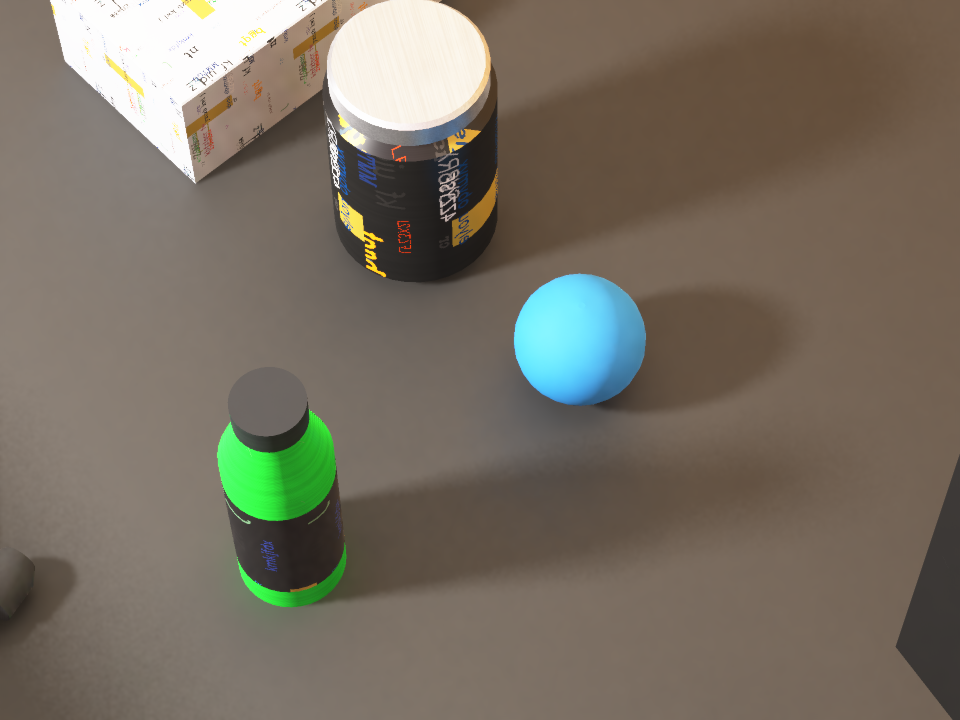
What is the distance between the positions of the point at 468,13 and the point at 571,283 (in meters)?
0.198

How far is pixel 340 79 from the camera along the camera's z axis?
1.055 meters

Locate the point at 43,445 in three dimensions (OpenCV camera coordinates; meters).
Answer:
(-0.189, 0.037, 1.107)

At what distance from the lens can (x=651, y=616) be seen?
3.494 ft

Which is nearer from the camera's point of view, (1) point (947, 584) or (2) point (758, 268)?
(1) point (947, 584)

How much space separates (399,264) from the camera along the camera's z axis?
1129mm

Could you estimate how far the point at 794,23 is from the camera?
1.220 metres

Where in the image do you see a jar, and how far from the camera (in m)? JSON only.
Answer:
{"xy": [412, 139], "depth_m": 1.050}

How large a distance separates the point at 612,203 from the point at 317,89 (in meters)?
0.150

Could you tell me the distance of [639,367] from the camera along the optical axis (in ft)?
3.592

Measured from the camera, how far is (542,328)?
3.533 ft

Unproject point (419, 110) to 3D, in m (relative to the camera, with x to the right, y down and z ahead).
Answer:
(-0.025, -0.102, 1.047)

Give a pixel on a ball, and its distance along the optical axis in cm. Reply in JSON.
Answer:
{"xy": [580, 339], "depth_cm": 107.1}

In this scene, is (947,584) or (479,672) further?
(479,672)

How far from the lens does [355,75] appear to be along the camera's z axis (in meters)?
1.056

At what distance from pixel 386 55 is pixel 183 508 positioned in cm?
21.1

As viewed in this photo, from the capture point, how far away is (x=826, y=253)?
3.787 ft

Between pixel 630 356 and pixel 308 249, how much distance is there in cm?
16.8

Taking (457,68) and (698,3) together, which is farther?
(698,3)
